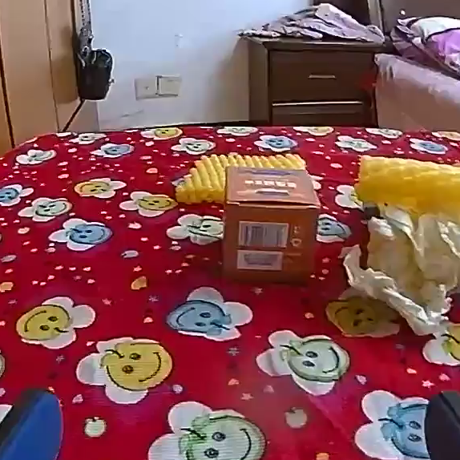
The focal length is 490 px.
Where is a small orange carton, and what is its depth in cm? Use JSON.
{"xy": [272, 207], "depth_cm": 22.3}
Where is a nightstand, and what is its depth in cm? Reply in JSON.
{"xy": [298, 80], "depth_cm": 165.6}
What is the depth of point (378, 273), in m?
0.209
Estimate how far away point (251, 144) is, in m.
0.429
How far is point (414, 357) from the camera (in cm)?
19.4
